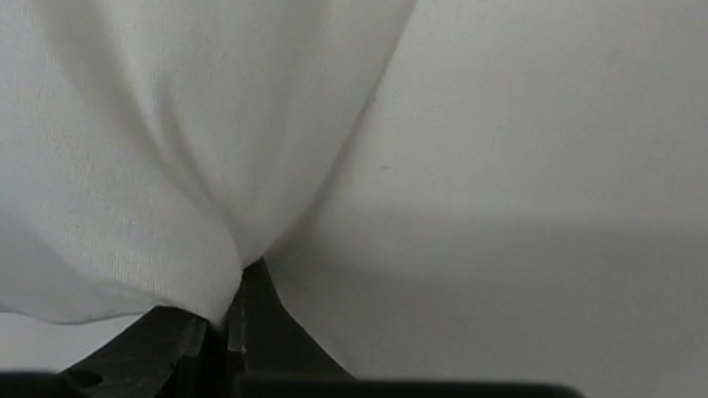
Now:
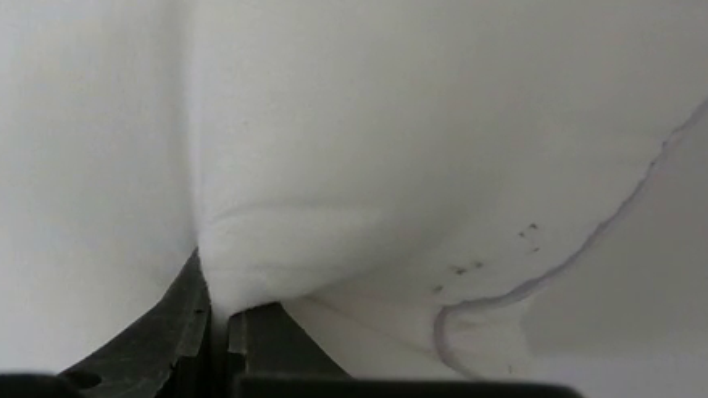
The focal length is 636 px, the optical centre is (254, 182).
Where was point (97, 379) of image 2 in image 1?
on the gripper
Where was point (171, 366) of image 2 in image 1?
on the gripper
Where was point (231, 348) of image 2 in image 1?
on the gripper
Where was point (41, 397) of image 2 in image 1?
on the gripper
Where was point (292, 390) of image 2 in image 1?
on the gripper
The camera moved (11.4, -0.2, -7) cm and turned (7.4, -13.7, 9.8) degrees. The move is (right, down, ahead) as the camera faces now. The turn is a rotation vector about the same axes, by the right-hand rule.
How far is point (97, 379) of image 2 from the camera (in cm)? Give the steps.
In image 1: it moves with the camera, so can't triangulate
Depth by eye ≈ 7.4 cm
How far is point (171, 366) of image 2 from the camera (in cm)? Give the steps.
In image 1: it moves with the camera, so can't triangulate
Depth by eye ≈ 8.0 cm
